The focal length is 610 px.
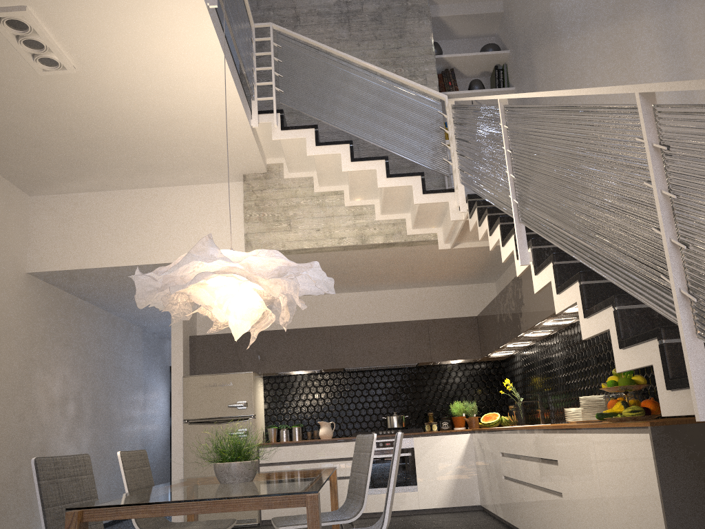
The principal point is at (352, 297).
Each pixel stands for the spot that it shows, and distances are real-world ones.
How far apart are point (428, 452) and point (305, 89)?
4123mm

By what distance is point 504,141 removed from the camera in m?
3.41

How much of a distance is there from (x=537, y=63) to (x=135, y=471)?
4.88 metres

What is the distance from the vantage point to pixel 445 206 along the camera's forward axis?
17.7 feet

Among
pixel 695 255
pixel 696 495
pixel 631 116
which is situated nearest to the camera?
pixel 695 255

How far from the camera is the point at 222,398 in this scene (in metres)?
6.99

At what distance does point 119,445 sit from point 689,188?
802cm

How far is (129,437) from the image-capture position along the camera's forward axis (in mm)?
8548

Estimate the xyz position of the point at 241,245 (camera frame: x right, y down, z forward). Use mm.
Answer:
(-1124, -531, 6165)

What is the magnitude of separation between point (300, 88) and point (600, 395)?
140 inches

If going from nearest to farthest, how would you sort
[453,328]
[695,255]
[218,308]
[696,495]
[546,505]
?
[695,255] < [696,495] < [218,308] < [546,505] < [453,328]

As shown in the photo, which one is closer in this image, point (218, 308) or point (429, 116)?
point (218, 308)

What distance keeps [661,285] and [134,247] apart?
539 cm

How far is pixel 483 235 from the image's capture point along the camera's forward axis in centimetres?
445

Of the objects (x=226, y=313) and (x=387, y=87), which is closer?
(x=226, y=313)

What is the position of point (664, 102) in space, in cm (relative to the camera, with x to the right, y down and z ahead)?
(180, -113, 352)

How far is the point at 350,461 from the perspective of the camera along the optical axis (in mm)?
6925

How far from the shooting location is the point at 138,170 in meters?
5.90

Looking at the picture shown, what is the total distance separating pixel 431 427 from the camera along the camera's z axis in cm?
757

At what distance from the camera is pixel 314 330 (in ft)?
24.7

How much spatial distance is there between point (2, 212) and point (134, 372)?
12.0 ft

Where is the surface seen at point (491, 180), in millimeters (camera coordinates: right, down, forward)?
(875, -736, 3827)

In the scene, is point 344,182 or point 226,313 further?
point 344,182
